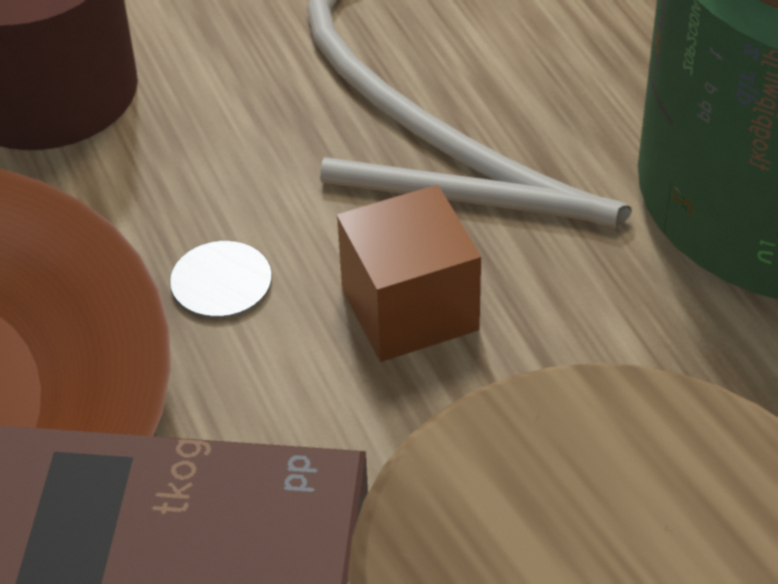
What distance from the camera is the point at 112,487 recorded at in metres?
0.259

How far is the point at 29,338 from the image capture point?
0.398 metres

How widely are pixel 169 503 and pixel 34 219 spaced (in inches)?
6.68

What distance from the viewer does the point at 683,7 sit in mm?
367

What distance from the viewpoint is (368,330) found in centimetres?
39.8

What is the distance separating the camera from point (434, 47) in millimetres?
472

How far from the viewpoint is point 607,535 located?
19.0cm

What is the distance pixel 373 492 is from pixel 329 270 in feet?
0.729

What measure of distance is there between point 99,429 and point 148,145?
105mm

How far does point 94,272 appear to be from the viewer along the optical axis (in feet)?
1.307

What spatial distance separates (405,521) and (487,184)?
24.0 centimetres

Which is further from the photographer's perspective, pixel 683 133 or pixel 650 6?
pixel 650 6

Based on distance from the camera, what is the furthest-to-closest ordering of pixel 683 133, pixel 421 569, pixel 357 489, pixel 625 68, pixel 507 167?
pixel 625 68
pixel 507 167
pixel 683 133
pixel 357 489
pixel 421 569

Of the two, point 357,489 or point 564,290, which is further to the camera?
point 564,290

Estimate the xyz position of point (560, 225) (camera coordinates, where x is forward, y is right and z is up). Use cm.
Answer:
(42.5, 4.3, 1.7)

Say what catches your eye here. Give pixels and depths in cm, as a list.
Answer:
- coin (221, 280): 41.2 cm

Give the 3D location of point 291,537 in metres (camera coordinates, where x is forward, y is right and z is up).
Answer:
(0.252, -0.014, -0.036)

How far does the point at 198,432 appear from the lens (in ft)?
1.260
